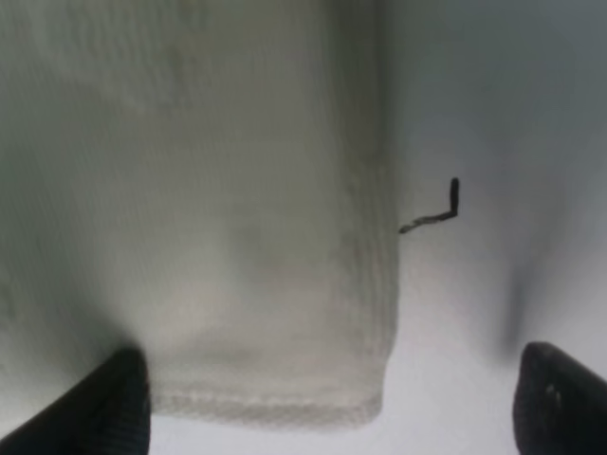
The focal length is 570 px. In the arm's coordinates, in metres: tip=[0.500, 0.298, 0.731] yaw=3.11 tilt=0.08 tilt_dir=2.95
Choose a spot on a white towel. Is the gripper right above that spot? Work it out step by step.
White towel: at (196, 198)
Going straight down, the gripper lands at: (319, 341)
Gap right in the image ≈ -0.026 m
Gap up in the image ≈ 0.034 m
Image right, in the arm's axes = (cos(yaw), sin(yaw)) = (cos(3.11), sin(3.11)) = (-1.000, 0.032)
Image up, in the arm's axes = (-sin(yaw), cos(yaw)) = (-0.032, -1.000)
Move = gap right · image right + gap up · image up = -0.026 · (-1.000, 0.032) + 0.034 · (-0.032, -1.000) = (0.025, -0.035) m
Goal = tip + move = (0.500, 0.298) + (0.025, -0.035) = (0.525, 0.263) m
Length of the move = √(0.025² + (-0.035)²) = 0.043 m
Lined up (within 0.02 m)? 0.043 ≥ 0.02, so no
